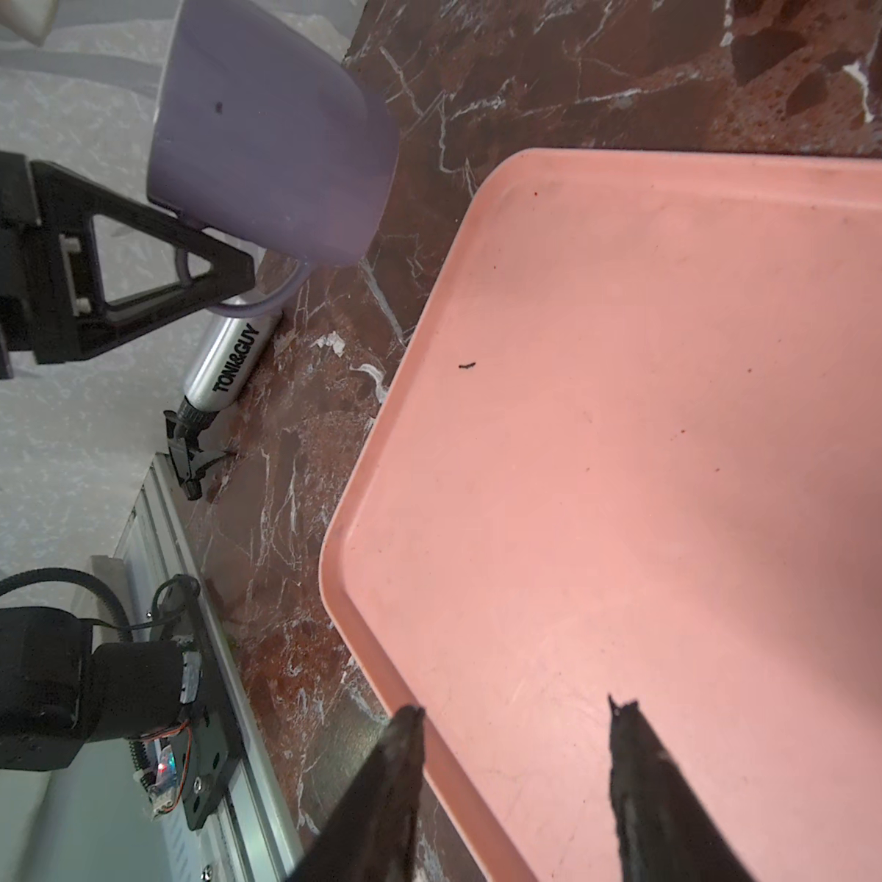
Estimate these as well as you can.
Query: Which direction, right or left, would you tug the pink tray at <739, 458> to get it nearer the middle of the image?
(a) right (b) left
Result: b
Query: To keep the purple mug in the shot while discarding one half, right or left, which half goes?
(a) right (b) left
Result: a
